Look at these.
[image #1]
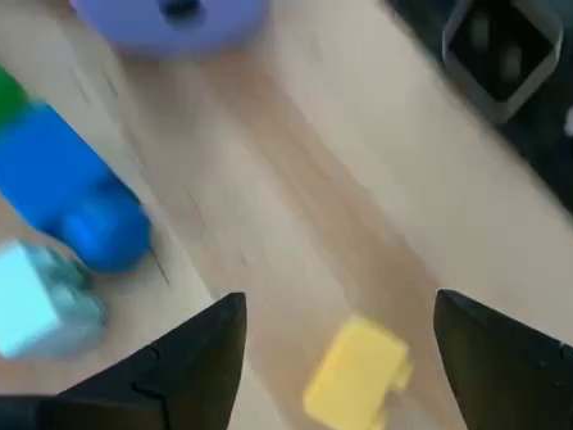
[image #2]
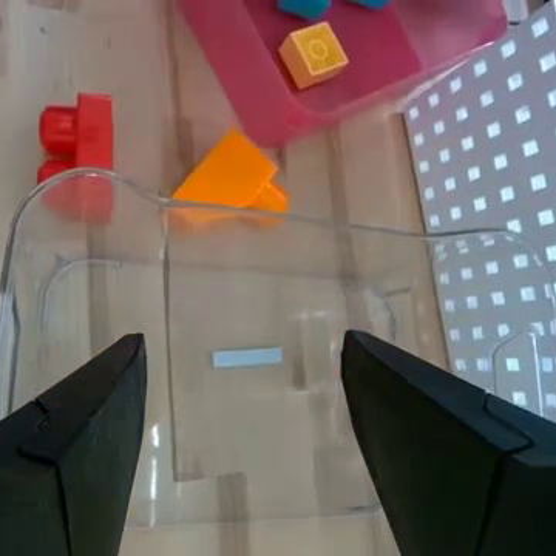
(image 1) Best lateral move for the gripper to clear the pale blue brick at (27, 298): right.
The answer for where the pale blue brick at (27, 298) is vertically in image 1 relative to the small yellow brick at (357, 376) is up.
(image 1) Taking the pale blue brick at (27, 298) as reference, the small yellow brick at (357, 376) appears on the right side in the photo.
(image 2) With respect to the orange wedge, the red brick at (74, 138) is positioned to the left in the frame.
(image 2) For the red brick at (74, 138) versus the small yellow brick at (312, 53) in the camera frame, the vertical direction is down.
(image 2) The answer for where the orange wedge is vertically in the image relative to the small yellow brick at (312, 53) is down.
